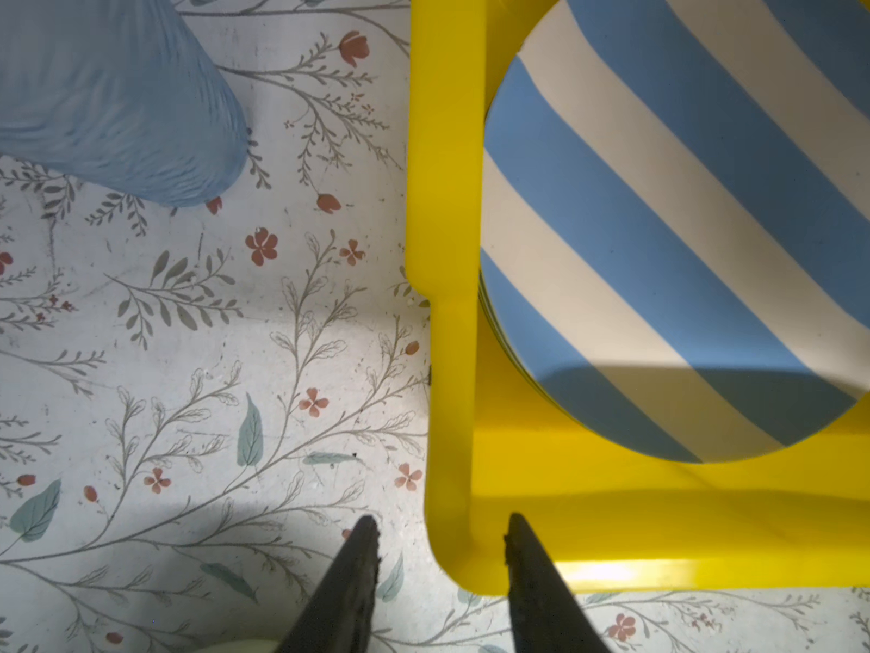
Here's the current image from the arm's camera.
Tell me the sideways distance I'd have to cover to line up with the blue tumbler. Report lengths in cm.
9.3 left
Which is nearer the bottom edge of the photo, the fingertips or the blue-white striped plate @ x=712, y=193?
the fingertips
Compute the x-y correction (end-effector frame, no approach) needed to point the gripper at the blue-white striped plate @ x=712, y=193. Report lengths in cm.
11.8 right and 6.5 up
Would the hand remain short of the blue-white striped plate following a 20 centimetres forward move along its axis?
no
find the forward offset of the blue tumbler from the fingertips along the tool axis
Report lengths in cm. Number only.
5.4
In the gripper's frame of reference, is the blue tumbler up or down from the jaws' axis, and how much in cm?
9.7 up
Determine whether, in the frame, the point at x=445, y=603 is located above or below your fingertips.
below
